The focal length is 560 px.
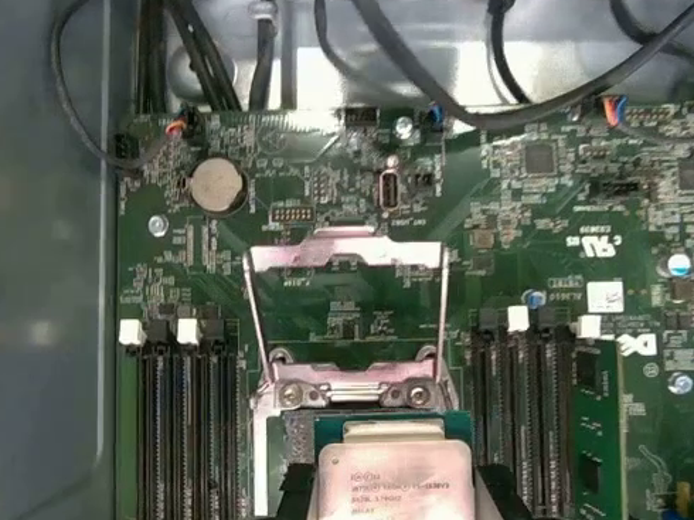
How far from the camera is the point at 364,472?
15.4 cm

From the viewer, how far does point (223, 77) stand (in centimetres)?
23.2

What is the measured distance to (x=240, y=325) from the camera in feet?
0.697

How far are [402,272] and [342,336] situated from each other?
0.033 metres

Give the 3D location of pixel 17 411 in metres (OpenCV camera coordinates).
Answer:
(-0.094, 0.043, 0.161)

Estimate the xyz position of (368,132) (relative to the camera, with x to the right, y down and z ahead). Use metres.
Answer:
(0.009, -0.049, 0.217)

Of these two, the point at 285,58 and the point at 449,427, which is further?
the point at 285,58

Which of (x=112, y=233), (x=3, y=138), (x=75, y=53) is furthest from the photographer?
(x=112, y=233)

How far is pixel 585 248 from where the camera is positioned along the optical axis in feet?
0.684

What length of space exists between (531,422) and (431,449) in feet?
0.211

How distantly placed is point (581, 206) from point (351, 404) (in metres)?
0.114

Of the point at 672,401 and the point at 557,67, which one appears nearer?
the point at 672,401

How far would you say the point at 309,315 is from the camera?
212mm

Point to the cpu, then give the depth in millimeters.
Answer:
(388, 503), 151 millimeters

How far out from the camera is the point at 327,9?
23.6cm

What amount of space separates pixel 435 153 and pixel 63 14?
0.135 metres

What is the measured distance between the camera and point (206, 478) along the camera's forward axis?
0.677 ft

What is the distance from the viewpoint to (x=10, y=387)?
0.158m
